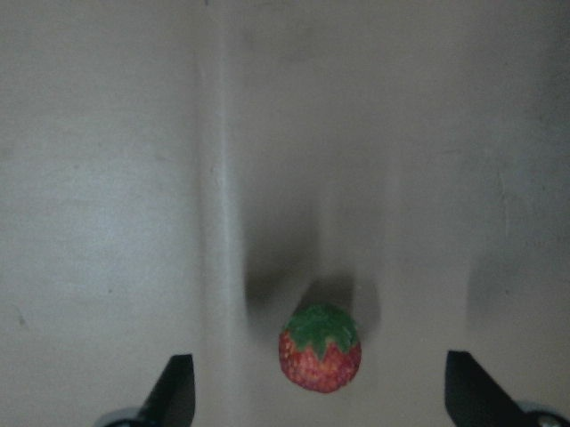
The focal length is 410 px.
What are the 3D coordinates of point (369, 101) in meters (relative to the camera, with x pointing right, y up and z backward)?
(0.029, 0.040, -0.152)

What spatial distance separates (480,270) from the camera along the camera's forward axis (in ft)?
0.555

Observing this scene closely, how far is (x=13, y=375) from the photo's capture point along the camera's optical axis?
18.3 centimetres

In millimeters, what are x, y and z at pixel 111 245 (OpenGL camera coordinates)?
(-73, -14, -167)

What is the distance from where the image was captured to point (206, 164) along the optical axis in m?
0.159

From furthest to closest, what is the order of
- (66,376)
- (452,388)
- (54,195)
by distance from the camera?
(66,376)
(54,195)
(452,388)

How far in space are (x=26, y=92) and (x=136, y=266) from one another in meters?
0.077

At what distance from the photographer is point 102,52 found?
0.148 meters

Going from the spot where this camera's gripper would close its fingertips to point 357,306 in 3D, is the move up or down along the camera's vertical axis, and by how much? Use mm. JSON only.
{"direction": "up", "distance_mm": 20}

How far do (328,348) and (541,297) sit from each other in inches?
3.74

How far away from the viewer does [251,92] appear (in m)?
0.152

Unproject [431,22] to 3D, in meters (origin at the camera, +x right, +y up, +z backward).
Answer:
(0.050, 0.067, -0.145)

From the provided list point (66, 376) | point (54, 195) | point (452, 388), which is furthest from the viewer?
point (66, 376)

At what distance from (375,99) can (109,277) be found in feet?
0.420

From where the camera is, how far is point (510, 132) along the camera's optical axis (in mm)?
155

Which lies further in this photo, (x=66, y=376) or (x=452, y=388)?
(x=66, y=376)

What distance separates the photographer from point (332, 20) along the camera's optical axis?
14.5 cm

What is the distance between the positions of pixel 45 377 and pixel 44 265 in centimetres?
5.5

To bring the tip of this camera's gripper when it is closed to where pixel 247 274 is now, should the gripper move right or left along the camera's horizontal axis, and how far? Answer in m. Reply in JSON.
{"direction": "left", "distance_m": 0.029}

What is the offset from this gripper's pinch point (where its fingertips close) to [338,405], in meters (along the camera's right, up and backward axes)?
(0.011, -0.028, -0.027)

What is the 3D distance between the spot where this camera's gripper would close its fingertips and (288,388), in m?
0.034

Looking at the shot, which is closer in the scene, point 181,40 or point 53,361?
point 181,40

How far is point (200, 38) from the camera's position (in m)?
0.147

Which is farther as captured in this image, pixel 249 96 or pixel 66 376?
pixel 66 376

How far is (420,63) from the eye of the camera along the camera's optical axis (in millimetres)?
149

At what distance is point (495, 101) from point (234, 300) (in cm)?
12.8

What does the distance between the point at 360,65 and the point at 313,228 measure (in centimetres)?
6.4
